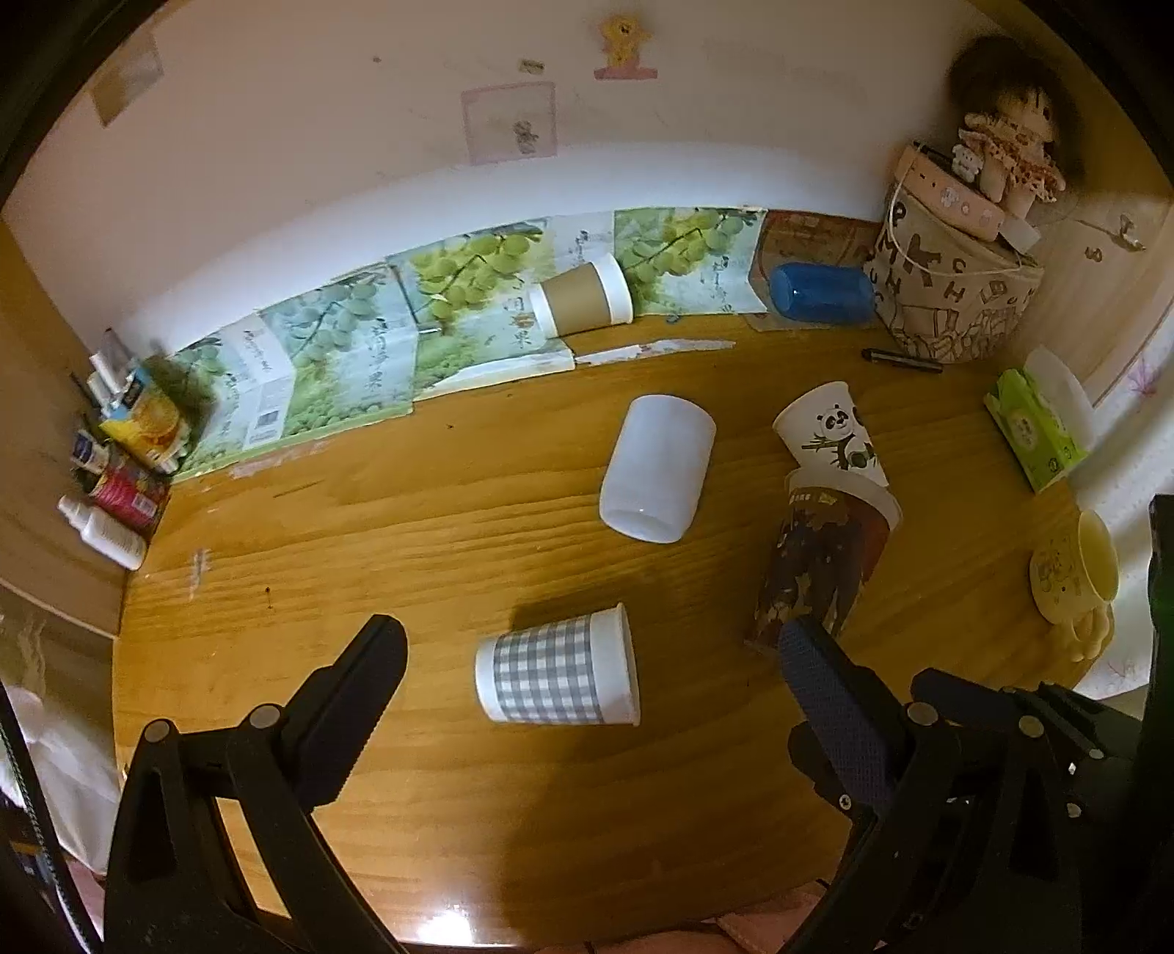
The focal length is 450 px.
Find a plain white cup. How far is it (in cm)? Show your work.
Location: (654, 478)
Opposite edges: (637, 539), (677, 398)
Span in the image = sqrt((677 - 637)^2 + (539 - 398)^2) = 147 px
True span ≈ 10.0 cm
Distance = focal length * true span / span in the image = 450 * 10.0 / 147 = 30.6 cm
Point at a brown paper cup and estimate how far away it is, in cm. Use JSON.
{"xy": [841, 518], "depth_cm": 23.4}
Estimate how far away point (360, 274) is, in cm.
34.4
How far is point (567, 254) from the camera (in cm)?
38.6
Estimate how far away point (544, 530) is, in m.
0.322
